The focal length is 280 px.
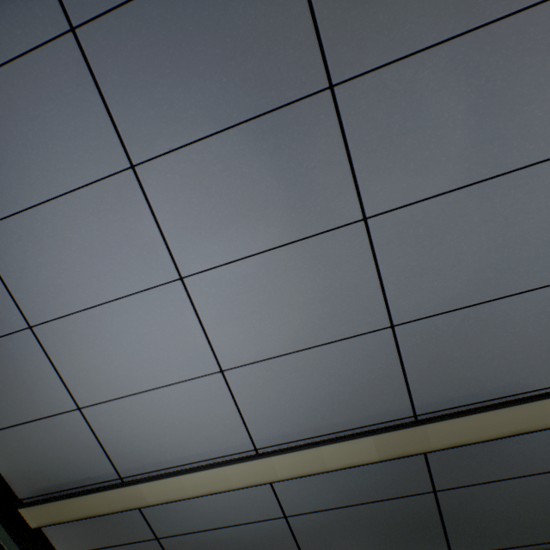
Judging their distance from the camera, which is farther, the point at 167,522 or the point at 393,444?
the point at 167,522

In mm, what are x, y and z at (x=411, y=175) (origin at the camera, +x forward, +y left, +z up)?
(1040, -515, 375)

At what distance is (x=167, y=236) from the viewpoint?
1166mm

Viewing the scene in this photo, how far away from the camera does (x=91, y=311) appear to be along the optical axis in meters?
1.29

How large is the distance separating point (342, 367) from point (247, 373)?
0.45 metres

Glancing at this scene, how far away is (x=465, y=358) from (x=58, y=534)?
2.58m

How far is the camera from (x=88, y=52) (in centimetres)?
100

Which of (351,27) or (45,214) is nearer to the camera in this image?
(351,27)

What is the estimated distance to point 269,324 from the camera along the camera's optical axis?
1.24 m

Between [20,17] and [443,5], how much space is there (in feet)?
4.82

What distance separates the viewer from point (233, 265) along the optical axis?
118 centimetres

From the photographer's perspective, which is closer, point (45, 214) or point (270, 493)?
point (45, 214)

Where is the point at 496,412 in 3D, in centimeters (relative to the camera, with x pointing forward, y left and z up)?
(122, -98, -61)

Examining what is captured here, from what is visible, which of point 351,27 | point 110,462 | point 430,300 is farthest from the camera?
point 110,462

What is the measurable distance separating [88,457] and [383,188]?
2.04 metres

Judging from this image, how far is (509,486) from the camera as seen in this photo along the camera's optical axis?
1.39 meters

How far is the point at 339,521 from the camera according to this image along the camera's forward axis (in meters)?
1.53

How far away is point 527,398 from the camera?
1.20 m

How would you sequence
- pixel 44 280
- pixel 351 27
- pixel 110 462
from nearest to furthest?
pixel 351 27, pixel 44 280, pixel 110 462

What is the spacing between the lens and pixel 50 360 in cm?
137

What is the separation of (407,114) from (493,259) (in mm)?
662

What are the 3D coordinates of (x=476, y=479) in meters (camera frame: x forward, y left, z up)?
(1.39, -1.02, -1.04)

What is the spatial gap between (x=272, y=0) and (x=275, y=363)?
54.6 inches
